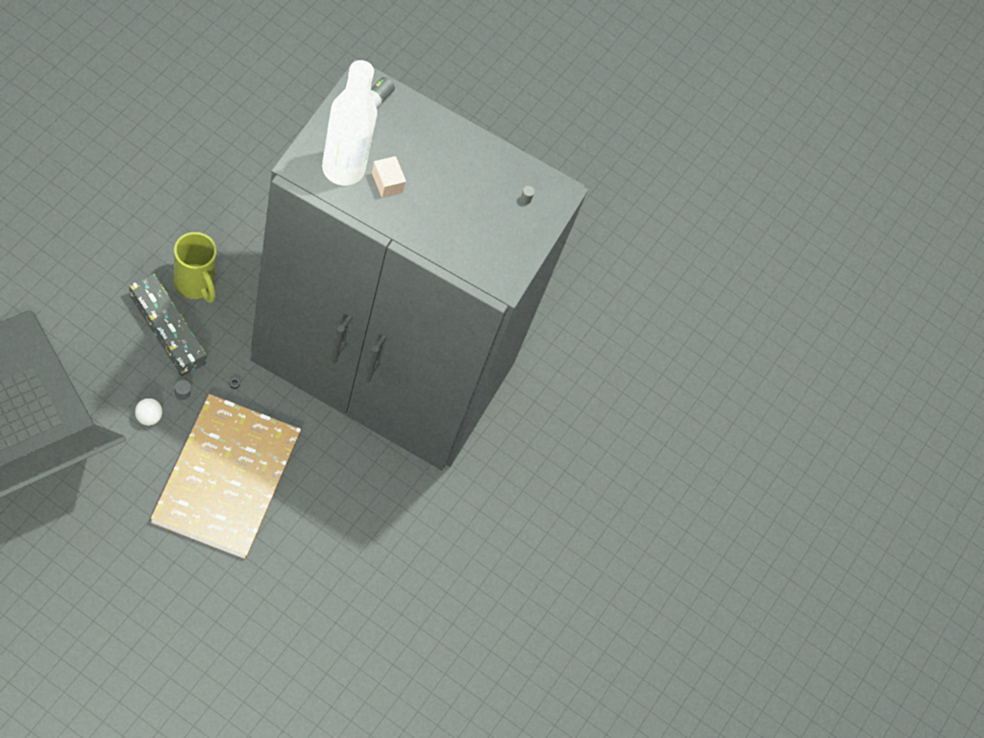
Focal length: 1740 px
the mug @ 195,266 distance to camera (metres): 3.0
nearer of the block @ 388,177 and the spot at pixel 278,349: block @ 388,177
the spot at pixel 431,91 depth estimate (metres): 3.2
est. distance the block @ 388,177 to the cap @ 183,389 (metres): 0.6
